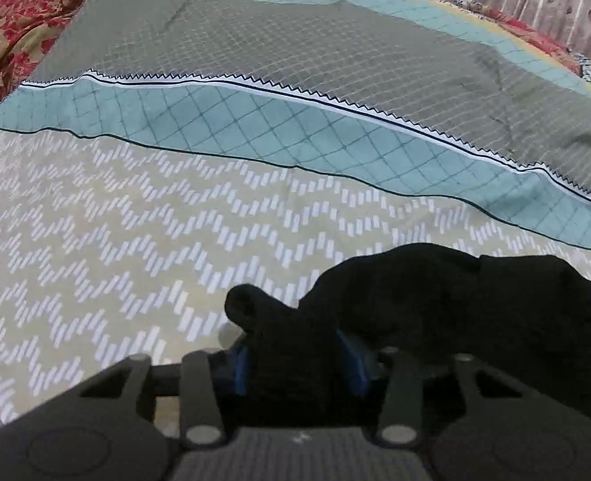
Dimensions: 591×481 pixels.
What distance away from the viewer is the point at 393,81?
321 mm

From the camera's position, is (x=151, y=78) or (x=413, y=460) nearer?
(x=413, y=460)

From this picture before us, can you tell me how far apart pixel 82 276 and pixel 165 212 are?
76 mm

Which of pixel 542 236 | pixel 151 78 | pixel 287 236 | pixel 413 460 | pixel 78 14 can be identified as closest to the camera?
pixel 413 460

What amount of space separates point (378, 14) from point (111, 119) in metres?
0.370

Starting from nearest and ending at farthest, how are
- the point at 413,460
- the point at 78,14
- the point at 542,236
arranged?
the point at 413,460 → the point at 542,236 → the point at 78,14

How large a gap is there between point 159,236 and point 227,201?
2.25 inches

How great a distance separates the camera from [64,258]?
18.9cm

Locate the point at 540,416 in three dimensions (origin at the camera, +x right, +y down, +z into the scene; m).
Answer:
(0.056, 0.039, 0.052)

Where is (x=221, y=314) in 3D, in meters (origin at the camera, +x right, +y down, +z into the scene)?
(-0.041, 0.040, 0.176)

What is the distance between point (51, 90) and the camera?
1.019ft

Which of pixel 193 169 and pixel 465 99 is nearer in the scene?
pixel 193 169

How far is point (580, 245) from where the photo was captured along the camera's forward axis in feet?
0.845

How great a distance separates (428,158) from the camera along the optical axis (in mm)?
293

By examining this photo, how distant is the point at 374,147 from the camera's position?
294 mm

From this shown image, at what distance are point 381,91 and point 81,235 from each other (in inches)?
12.09

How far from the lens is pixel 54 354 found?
0.143 metres

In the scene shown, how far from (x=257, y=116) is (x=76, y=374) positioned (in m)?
0.259

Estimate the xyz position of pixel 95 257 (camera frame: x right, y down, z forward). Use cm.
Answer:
(-13.4, 1.0, 19.3)

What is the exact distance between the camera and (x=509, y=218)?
26.9cm

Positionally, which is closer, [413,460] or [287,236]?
[413,460]

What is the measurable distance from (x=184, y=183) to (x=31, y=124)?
268 millimetres

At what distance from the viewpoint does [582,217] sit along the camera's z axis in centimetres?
27.5
